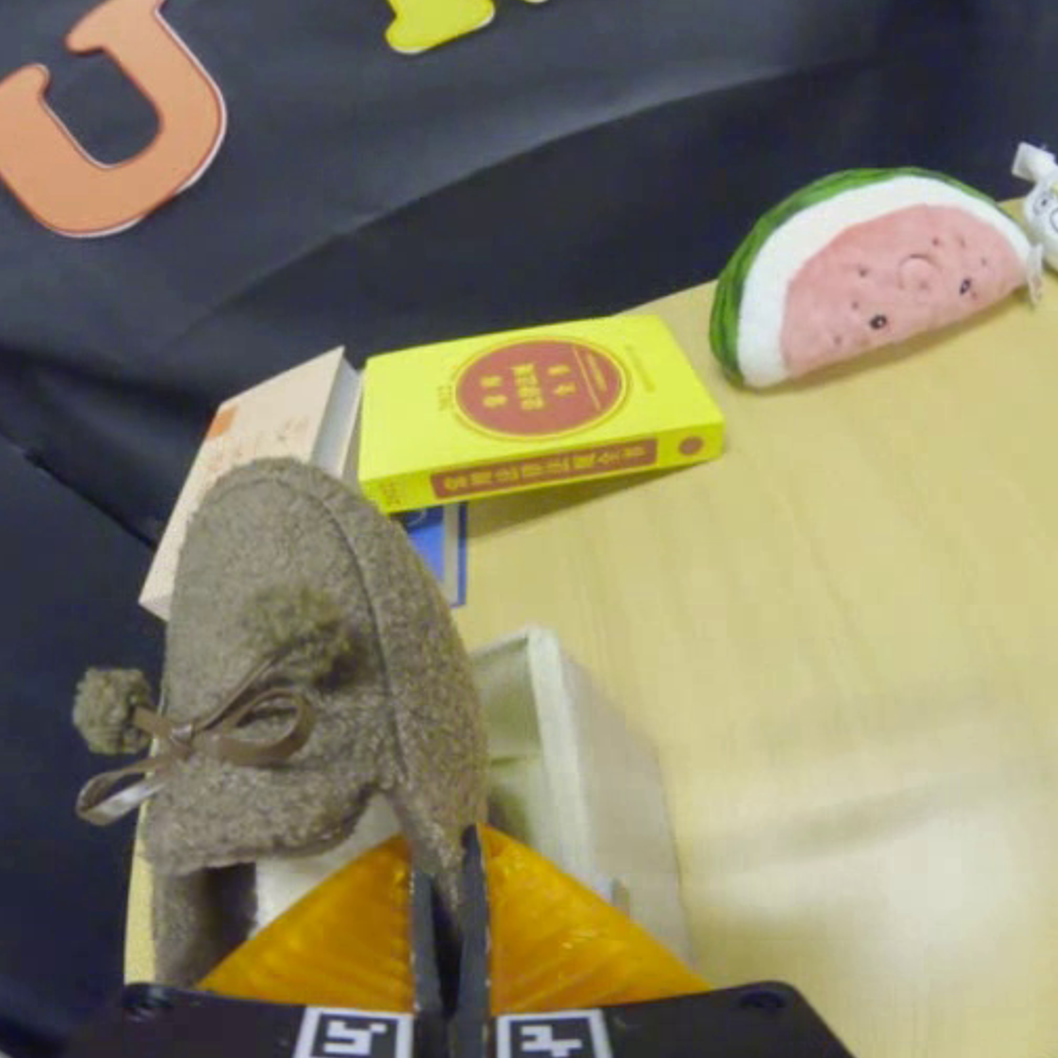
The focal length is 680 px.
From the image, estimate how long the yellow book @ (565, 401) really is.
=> Maybe 10.2 inches.
